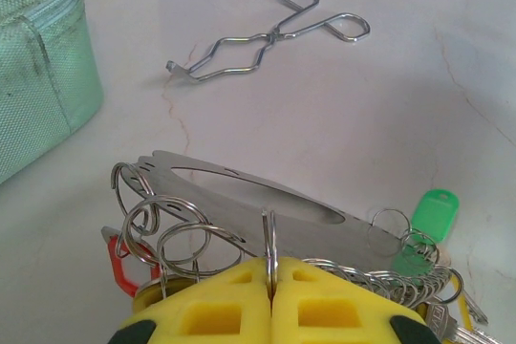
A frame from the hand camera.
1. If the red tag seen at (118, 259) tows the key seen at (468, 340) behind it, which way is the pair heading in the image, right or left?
left
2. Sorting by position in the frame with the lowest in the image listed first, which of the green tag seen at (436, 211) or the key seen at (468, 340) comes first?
the key
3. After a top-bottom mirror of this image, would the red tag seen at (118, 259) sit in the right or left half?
left
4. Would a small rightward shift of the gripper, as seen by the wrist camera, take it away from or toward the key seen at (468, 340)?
toward
